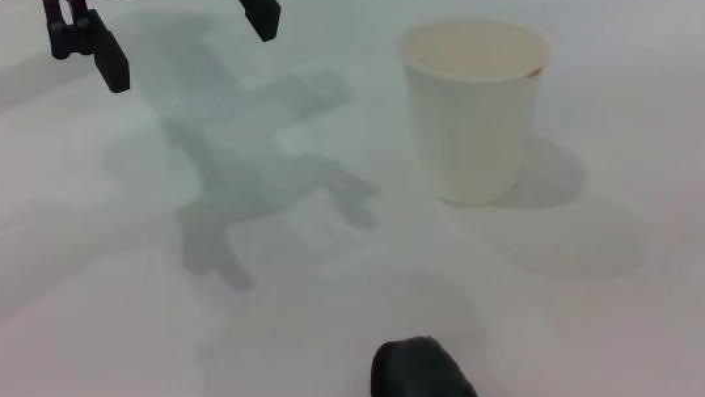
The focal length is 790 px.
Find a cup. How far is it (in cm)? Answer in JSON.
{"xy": [473, 109], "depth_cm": 38.5}
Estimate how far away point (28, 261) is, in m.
0.42
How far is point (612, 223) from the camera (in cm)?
41.0
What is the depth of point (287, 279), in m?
0.39
